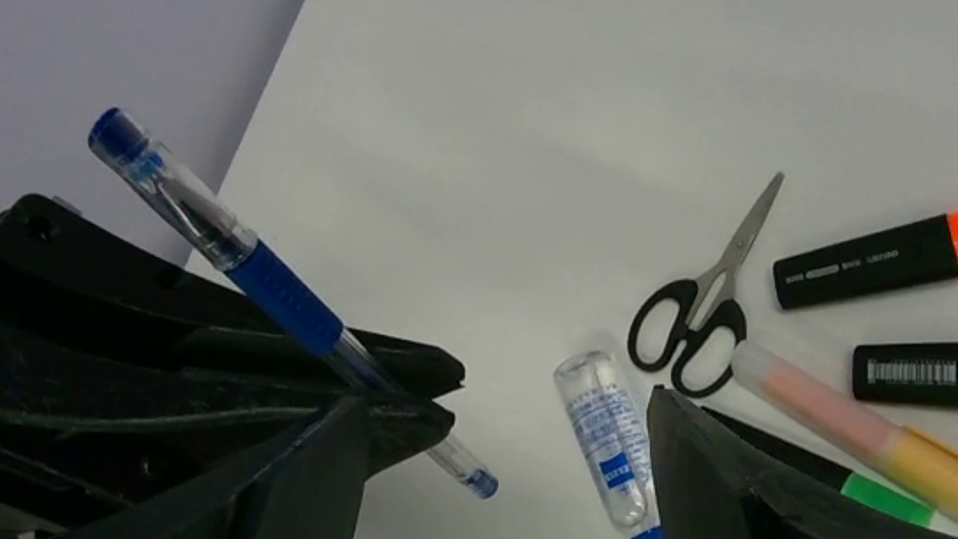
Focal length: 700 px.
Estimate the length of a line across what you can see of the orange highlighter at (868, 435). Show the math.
Actual size ≈ 2.0 cm
Opposite edges: (857, 457), (880, 415)
Apparent size = √((880 - 857)² + (457 - 415)²) = 48 px
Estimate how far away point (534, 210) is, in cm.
41.7
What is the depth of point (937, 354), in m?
0.28
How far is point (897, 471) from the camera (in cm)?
27.3
